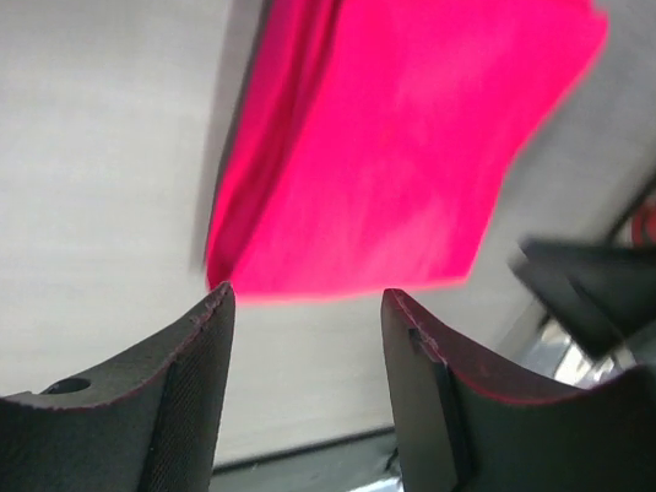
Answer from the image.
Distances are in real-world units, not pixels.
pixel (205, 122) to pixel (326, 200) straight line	3 in.
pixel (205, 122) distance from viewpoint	10 in.
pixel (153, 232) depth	11 in.
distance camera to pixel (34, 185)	9 in.
